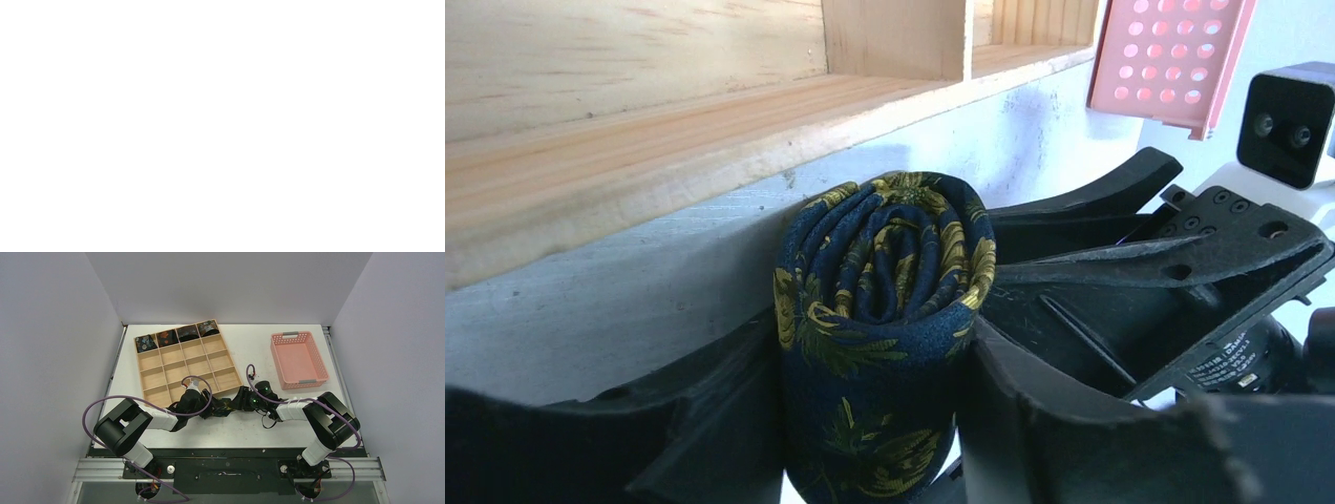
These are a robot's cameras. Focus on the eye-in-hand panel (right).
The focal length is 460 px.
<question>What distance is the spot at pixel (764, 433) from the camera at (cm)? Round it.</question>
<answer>Its depth is about 10 centimetres.</answer>
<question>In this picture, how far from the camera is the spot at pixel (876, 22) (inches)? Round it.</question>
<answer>Approximately 5 inches.</answer>
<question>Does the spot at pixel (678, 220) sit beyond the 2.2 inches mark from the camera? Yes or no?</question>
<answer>Yes</answer>
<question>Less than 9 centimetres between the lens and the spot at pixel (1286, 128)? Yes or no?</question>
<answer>No</answer>
